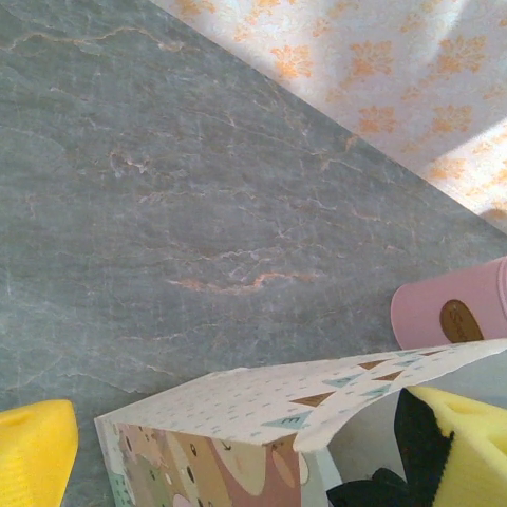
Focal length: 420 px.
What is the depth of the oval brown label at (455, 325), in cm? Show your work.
Real size ≈ 3.3 cm
Endpoints: (444, 331), (472, 317)
Size in pixels = √((472 − 444)² + (331 − 317)²) = 31 px
Depth = focal length × real size ÷ size in pixels = 420 × 3.3 ÷ 31 = 44.7 cm
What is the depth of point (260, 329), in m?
0.416
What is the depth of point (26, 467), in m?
0.074
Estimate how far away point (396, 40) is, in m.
0.465
